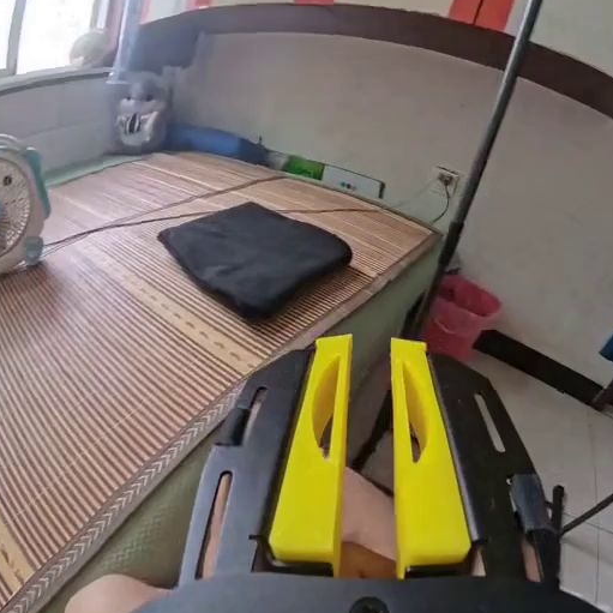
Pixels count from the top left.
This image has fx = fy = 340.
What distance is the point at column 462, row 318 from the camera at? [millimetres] 1426 millimetres
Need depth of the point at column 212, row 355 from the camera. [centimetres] 66.7 centimetres
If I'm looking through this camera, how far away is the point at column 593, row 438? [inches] 53.4 inches
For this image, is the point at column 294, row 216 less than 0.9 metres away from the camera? Nope
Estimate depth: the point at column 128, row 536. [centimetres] 38.3 centimetres
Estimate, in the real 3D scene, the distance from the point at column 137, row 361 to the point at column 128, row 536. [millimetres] 333 millimetres
